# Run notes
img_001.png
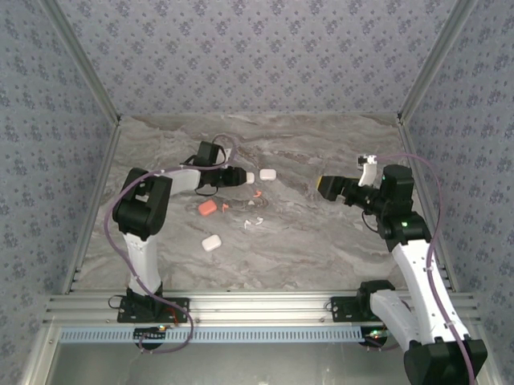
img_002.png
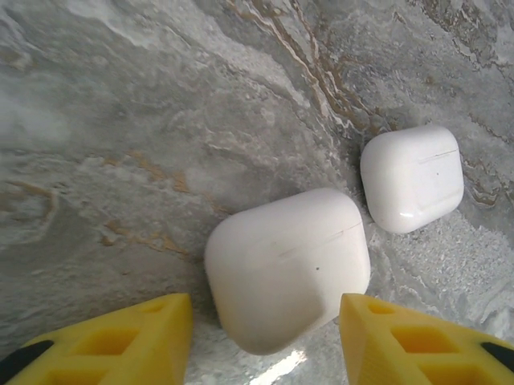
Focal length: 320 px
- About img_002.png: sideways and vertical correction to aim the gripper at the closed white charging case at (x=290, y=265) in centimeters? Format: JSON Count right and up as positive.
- {"right_cm": 0.9, "up_cm": 1.0}
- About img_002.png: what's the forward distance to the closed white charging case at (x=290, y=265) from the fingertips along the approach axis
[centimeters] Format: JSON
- {"result_cm": 0.8}
